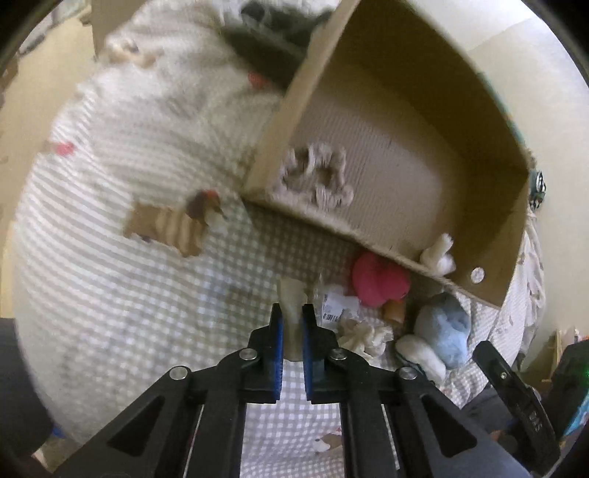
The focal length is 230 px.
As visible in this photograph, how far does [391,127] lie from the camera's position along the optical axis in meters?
0.192

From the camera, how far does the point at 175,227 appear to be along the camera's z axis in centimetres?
12.6

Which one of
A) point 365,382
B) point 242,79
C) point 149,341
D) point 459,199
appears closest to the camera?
point 365,382

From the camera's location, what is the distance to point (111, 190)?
113mm

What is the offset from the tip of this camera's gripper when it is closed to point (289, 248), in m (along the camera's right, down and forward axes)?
(-0.001, -0.036, 0.031)

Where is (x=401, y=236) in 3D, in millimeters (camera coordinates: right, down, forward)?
(112, -14, 214)

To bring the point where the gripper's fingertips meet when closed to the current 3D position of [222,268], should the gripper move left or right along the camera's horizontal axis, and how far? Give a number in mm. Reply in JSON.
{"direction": "left", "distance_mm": 42}

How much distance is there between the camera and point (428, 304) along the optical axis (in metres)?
0.186

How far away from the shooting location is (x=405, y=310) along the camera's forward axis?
0.627 feet

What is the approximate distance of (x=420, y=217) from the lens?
219mm

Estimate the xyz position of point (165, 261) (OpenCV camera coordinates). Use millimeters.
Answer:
(-77, 7, 123)

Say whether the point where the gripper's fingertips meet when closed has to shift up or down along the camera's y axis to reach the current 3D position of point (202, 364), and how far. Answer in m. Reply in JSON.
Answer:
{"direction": "down", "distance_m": 0.029}

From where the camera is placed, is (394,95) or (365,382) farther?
(394,95)

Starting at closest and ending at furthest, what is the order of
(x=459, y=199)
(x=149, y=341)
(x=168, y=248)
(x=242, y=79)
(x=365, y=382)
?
(x=365, y=382) < (x=149, y=341) < (x=168, y=248) < (x=242, y=79) < (x=459, y=199)

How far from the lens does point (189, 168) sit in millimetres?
138

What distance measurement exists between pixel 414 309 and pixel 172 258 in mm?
227

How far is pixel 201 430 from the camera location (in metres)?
0.041

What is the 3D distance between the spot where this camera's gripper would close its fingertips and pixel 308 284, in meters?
0.037

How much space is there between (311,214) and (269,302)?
0.271ft

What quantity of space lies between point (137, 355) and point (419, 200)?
27.9cm

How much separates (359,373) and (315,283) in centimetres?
9.1

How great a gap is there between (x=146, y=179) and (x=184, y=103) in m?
0.084

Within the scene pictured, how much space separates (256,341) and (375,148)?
19.4cm

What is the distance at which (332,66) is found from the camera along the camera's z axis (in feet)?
0.535

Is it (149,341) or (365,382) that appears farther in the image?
(149,341)

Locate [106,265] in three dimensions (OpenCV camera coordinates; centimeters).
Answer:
(-11.4, 1.0, 10.5)

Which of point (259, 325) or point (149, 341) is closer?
point (149, 341)
